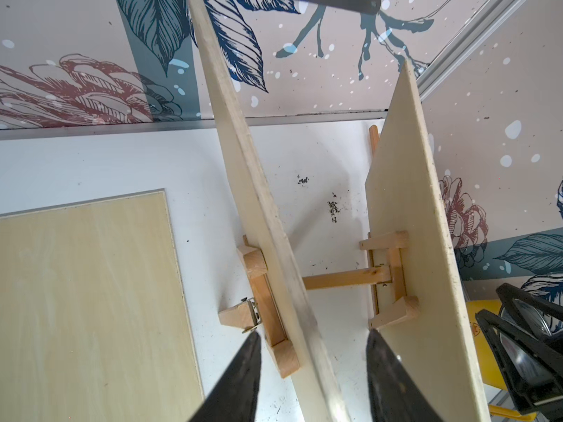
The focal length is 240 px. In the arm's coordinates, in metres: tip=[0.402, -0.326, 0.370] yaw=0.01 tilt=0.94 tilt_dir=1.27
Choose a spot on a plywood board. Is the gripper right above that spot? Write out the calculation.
Plywood board: pixel (85, 349)
Going straight down, the gripper lands at: (307, 339)
Error right in the picture ≈ -0.176 m
Error up in the picture ≈ -0.028 m
Picture right, in the arm's axes = (cos(yaw), sin(yaw)) = (cos(0.01), sin(0.01)) = (1.000, 0.010)
Picture up, in the arm's axes = (-sin(yaw), cos(yaw)) = (-0.010, 1.000)
Move = error right · picture right + error up · picture up = -0.176 · (1.000, 0.010) + (-0.028) · (-0.010, 1.000) = (-0.176, -0.030) m
Goal = tip + move = (0.402, -0.326) + (-0.176, -0.030) = (0.226, -0.356) m
Distance to move = √((-0.176)² + (-0.030)²) = 0.179 m
Lined up (within 0.02 m)? 0.179 ≥ 0.02, so no
